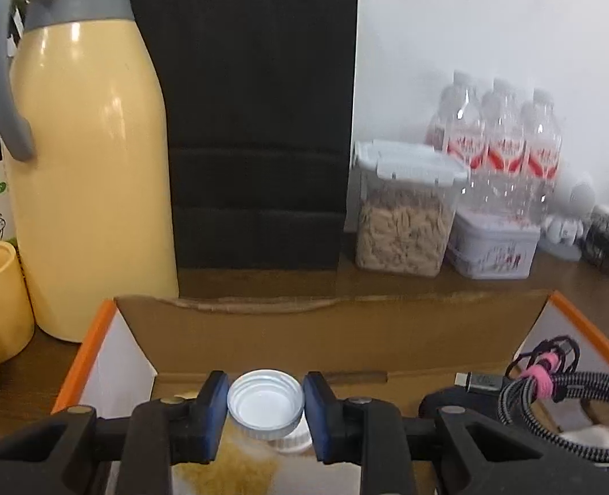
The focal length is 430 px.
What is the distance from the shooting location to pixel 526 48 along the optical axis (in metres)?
0.500

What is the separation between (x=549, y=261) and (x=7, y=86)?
2.106 ft

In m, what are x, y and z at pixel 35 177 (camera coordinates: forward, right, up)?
(0.257, -0.188, 0.053)

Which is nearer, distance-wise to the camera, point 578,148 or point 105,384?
point 105,384

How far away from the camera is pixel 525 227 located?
46.6cm

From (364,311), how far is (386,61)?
359mm

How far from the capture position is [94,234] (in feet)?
0.941

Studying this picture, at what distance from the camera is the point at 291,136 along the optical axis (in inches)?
16.36

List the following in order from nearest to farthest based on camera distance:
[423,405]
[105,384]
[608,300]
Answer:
1. [105,384]
2. [423,405]
3. [608,300]

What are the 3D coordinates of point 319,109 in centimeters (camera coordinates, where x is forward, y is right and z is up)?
(40.5, 1.6, 13.5)

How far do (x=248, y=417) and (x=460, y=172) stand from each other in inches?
14.09

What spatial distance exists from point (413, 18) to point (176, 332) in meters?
0.465

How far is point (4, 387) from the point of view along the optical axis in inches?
10.07

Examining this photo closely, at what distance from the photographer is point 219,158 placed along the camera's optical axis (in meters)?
0.421

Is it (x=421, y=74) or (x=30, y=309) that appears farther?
(x=421, y=74)

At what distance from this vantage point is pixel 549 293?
30.1 centimetres

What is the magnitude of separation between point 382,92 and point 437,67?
8.4cm

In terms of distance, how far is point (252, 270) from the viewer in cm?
46.4

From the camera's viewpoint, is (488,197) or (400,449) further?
(488,197)

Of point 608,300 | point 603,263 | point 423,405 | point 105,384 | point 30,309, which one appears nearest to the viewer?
point 105,384

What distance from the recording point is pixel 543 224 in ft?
1.915

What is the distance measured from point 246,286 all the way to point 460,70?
0.394 meters

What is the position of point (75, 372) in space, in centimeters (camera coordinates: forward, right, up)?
(18.8, -11.5, -6.2)
